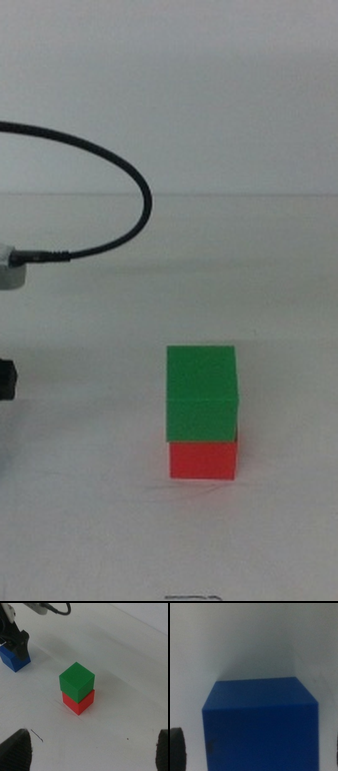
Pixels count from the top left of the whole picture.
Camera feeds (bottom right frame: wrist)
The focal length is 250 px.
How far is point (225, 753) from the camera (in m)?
0.107
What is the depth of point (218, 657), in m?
0.149
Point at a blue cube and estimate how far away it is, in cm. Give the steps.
Location: (261, 708)
Edges: (204, 729), (318, 728)
Size in the image = sqrt((318 - 204)^2 + (729 - 728)^2) = 114 px
True size: about 5.0 cm
Depth = focal length * true size / size in the image = 250 * 5.0 / 114 = 11.0 cm
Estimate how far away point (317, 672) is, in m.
0.155
